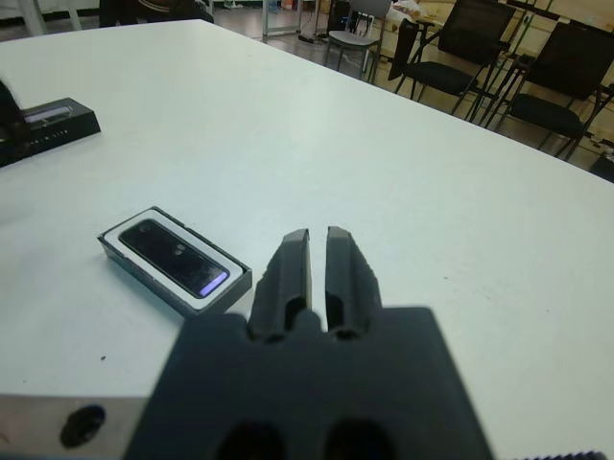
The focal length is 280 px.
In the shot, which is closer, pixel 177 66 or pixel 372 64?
pixel 177 66

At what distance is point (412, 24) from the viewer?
2.00 m

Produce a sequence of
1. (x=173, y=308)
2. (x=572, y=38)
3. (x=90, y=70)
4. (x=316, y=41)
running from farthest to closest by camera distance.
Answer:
(x=316, y=41), (x=572, y=38), (x=90, y=70), (x=173, y=308)

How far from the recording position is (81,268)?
0.21m

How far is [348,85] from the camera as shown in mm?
600

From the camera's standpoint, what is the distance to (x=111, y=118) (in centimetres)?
36.8

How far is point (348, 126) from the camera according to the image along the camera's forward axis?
46.2cm

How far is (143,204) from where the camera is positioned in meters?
0.27

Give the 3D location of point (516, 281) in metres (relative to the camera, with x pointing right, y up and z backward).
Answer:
(0.194, -0.034, -0.276)

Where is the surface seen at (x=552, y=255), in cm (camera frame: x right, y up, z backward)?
(26.1, -1.1, -31.3)

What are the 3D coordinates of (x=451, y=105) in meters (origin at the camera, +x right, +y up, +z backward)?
(1.125, 1.172, -2.373)

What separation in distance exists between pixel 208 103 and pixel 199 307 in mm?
381

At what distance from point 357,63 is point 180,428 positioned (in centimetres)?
327.4

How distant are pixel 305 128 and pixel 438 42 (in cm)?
244.5

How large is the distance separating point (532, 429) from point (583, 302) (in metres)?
0.16

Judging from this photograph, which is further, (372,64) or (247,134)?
(372,64)

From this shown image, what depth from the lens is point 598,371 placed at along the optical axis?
21.9 centimetres

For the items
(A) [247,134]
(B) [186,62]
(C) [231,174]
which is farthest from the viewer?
(B) [186,62]

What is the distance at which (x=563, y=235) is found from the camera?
0.34m

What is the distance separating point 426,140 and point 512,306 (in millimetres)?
314

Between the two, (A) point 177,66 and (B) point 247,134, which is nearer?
(B) point 247,134

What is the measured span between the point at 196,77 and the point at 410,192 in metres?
0.44

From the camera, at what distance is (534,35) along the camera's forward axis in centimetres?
198.4
